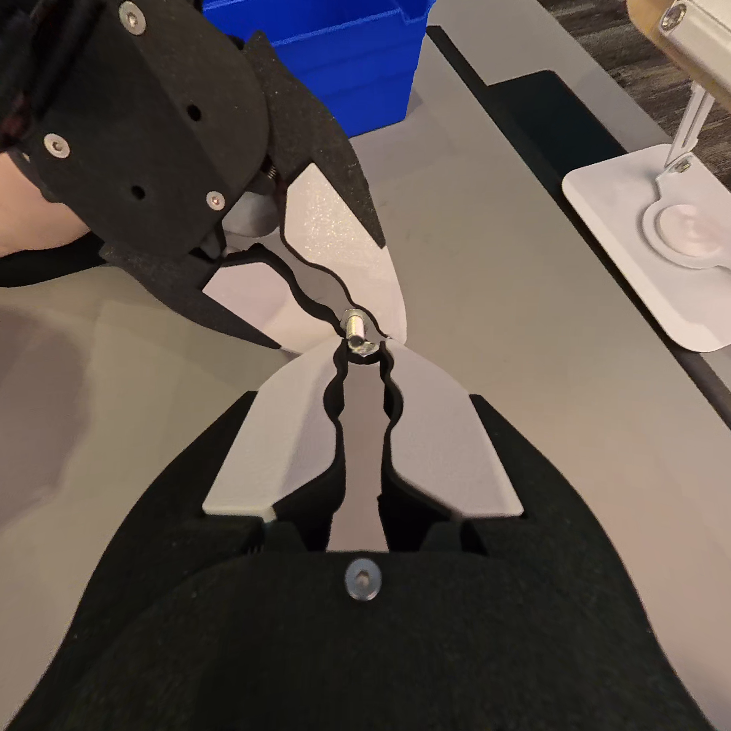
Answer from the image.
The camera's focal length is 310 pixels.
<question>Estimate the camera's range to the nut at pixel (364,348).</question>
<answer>13.4 centimetres</answer>
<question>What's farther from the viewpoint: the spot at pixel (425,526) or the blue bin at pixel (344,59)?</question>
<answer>the blue bin at pixel (344,59)</answer>
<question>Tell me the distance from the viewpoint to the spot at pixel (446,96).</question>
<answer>37.9 centimetres</answer>
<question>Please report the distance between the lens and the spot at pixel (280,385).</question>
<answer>9.6 centimetres</answer>
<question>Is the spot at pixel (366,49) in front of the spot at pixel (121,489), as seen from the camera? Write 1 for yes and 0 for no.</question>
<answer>0</answer>
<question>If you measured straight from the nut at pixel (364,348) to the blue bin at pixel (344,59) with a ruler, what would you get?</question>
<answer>30.4 centimetres</answer>
